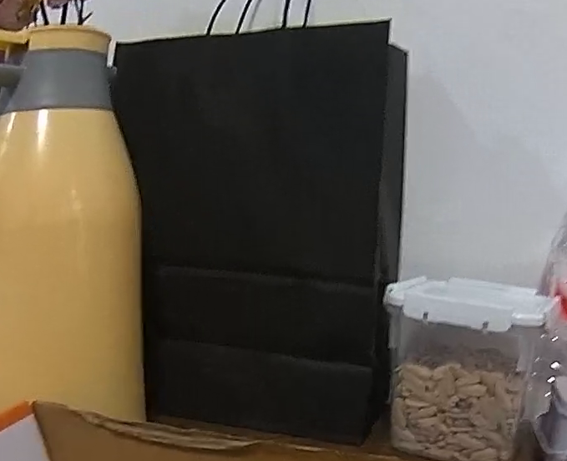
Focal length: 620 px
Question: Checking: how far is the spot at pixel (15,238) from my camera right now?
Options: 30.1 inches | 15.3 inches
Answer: 15.3 inches

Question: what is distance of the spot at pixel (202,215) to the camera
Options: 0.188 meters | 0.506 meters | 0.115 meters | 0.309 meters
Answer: 0.506 meters

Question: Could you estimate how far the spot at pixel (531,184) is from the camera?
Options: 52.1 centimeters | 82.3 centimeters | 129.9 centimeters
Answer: 52.1 centimeters

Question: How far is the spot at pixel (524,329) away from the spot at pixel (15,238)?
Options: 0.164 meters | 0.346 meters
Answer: 0.346 meters

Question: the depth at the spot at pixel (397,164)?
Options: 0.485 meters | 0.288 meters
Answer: 0.485 meters

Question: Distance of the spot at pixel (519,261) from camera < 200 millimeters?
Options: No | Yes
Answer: No

